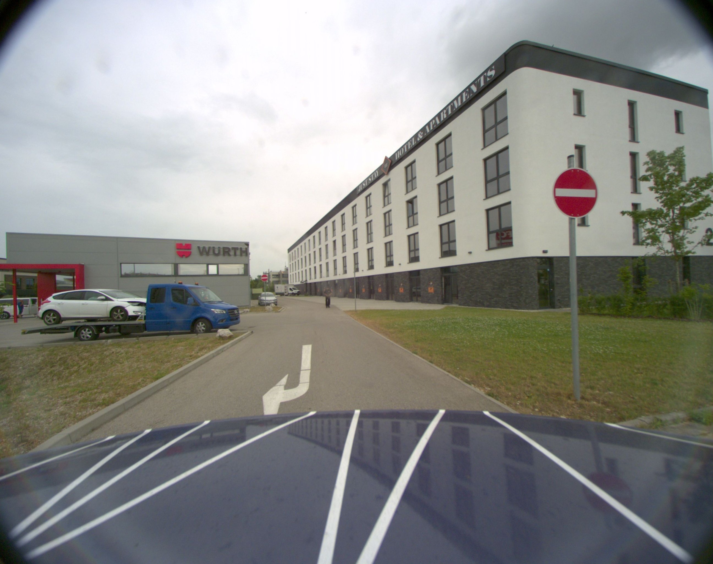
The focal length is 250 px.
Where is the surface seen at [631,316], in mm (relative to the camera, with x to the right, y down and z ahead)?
(10242, 1196, 9352)

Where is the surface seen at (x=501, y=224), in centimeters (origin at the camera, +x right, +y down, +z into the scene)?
(850, -356, 1479)

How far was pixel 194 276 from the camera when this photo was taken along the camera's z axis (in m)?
23.4

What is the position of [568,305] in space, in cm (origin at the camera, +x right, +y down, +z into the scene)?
(1169, 113, 1391)

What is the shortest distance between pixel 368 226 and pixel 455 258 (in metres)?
14.8

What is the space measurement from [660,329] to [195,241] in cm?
2954

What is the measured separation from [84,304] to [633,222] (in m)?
22.2

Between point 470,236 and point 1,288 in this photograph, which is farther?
point 470,236

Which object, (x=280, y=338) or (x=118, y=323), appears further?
(x=118, y=323)

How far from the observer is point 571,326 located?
857 centimetres

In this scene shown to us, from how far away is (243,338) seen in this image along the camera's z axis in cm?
925

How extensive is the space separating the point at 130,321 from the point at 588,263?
23252mm

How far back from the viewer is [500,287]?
14.8m

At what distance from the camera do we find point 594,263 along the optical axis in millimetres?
14457

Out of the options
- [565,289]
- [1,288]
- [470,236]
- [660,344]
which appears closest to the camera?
[660,344]

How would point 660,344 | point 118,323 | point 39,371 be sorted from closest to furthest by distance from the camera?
point 660,344 < point 39,371 < point 118,323

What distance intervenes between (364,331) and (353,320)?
3.81 m

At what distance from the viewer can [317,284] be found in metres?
51.0

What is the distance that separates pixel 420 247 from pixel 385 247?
5.97 metres

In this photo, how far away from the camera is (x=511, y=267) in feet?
46.3

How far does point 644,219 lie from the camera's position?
382 inches

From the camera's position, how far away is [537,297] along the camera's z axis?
1338cm
